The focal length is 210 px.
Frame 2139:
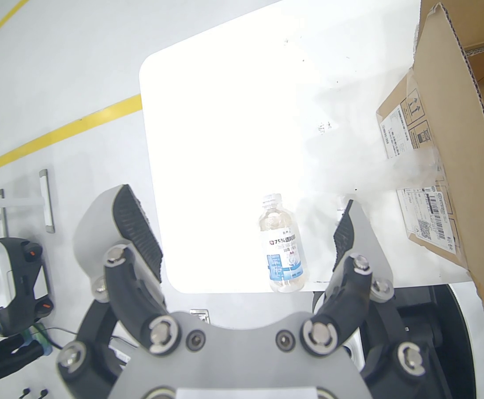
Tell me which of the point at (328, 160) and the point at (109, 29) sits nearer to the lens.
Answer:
point at (328, 160)
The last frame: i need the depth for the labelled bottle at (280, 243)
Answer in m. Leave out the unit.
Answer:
0.373
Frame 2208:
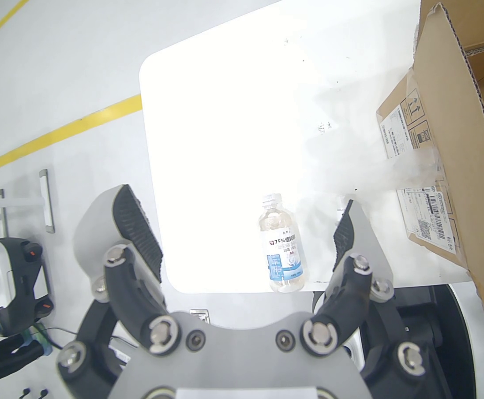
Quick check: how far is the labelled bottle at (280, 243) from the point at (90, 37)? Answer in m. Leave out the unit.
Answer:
2.007
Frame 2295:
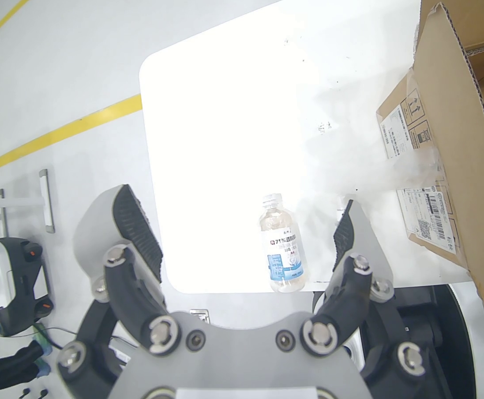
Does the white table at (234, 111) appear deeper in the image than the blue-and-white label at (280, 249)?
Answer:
yep
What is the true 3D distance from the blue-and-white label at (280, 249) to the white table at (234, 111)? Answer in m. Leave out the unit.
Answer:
0.300
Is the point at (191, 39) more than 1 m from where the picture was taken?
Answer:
nope
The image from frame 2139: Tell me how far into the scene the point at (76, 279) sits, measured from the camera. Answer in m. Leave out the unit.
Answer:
1.483
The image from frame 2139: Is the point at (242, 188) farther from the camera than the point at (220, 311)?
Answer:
nope
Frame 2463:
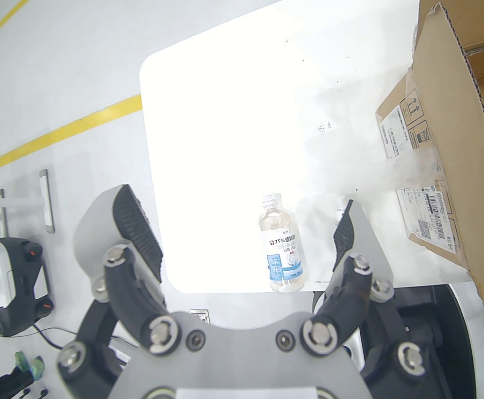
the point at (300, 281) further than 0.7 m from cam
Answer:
nope
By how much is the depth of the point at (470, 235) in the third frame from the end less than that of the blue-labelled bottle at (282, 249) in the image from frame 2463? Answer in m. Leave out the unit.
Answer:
0.187
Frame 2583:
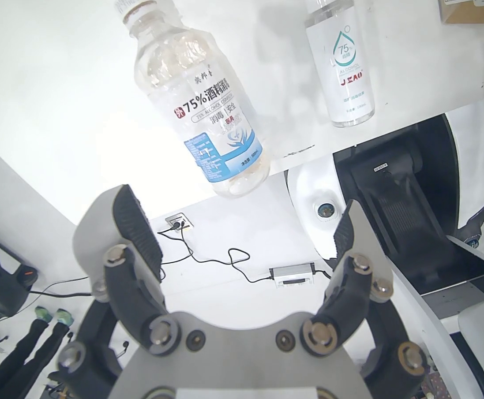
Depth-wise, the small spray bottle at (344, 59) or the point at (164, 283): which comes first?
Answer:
small spray bottle at (344, 59)
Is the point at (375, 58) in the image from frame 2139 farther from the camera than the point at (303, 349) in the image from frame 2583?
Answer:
yep
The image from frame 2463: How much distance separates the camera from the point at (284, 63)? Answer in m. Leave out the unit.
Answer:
0.406
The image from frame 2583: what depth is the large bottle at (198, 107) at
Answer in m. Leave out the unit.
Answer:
0.159
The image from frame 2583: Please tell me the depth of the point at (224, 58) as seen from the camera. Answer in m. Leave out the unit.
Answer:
0.188
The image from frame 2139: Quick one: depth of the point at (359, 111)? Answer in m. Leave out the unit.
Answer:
0.376
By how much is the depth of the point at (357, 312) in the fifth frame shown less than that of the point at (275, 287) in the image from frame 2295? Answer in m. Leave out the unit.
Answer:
0.309
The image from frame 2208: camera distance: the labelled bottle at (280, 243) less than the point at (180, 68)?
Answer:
yep
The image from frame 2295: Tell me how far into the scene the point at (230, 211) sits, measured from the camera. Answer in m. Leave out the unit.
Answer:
0.464
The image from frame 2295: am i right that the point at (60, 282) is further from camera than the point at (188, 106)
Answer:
yep
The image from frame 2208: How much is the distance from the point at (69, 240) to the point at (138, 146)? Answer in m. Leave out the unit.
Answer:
0.904
